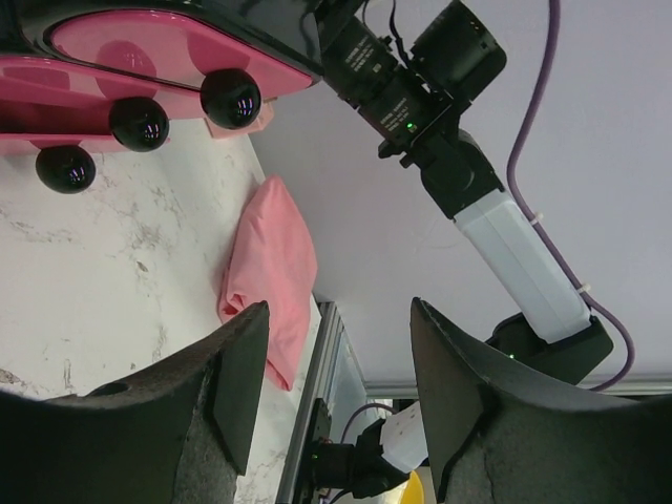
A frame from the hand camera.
What's the range from the camera to the spot at <308, 211>?
0.712 m.
Report the depth value at the spot at <465, 141>.
0.355 m.
i need the depth for the spot at <202, 326>
0.414 m.
Hey, which is nearer the camera, the spot at <574, 364> or the spot at <459, 261>?
The spot at <574, 364>.
Find the distance between the spot at <36, 32> and the camera.
0.130 m.
What's the length of the vector from the spot at <36, 32> to the spot at <459, 261>?
0.681 m.
please estimate depth for the spot at <322, 381>
0.721 m.
